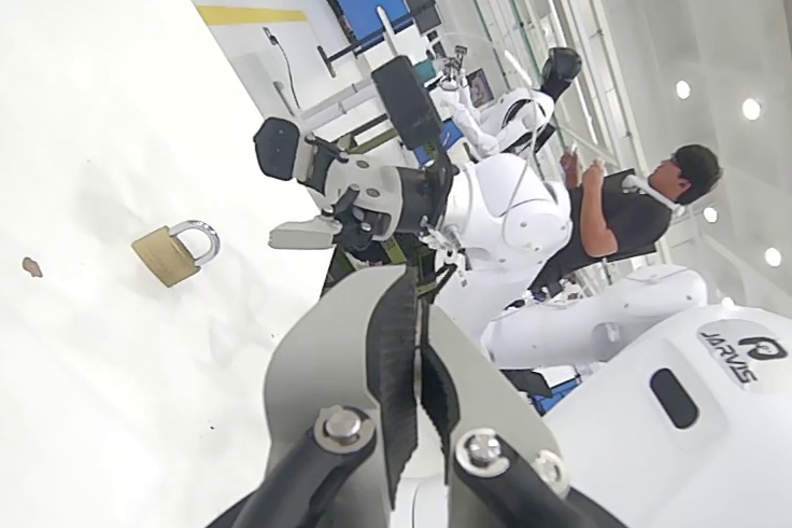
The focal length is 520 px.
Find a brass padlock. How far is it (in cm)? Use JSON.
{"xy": [161, 250], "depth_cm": 41.1}
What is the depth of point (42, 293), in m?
0.312
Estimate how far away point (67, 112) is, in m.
0.395
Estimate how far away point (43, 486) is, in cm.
26.4
